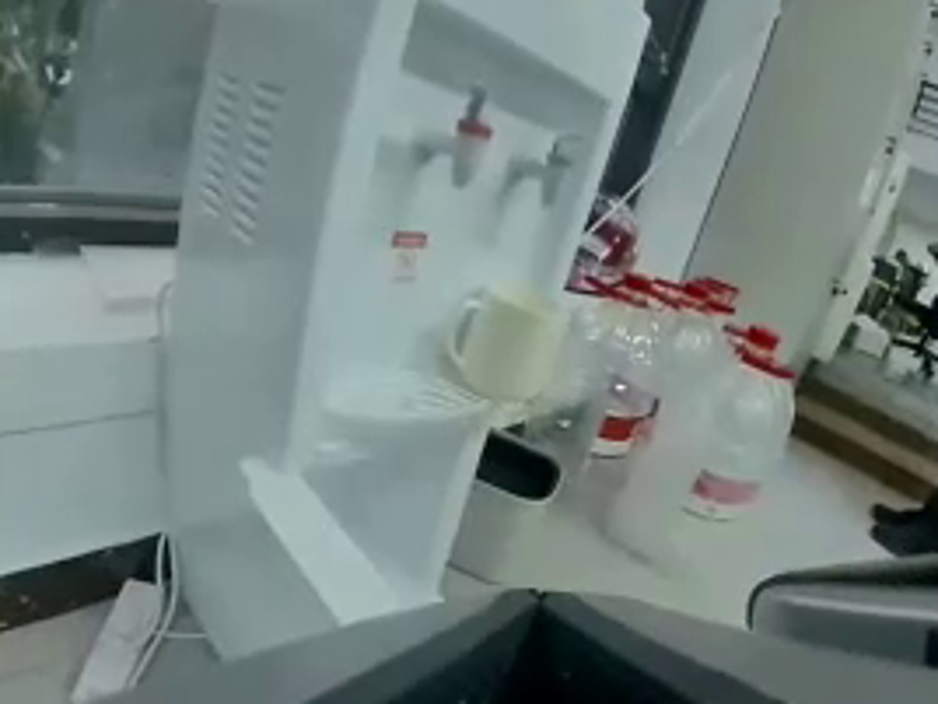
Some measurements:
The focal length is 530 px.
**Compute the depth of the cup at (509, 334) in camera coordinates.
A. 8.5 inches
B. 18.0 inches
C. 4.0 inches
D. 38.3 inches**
B

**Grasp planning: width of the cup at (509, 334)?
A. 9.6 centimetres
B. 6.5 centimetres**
A

